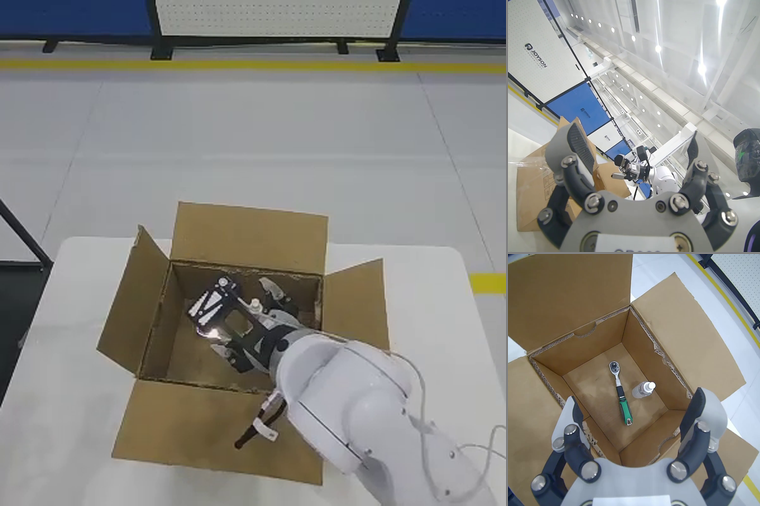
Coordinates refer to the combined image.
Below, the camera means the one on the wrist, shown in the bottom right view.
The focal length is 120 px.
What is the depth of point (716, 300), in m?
1.589
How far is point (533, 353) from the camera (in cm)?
21.1
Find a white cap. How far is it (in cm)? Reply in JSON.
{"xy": [651, 386], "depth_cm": 27.6}
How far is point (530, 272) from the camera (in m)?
0.115
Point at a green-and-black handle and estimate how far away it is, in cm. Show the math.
Position in the image: (621, 397)
Edge pixels: (613, 361), (629, 425)
Span in pixels = sqrt((629 - 613)**2 + (425 - 361)**2) = 66 px
Actual span ~ 20.1 cm
Distance from the camera = focal length * actual span / span in pixels = 120 * 20.1 / 66 = 36.5 cm
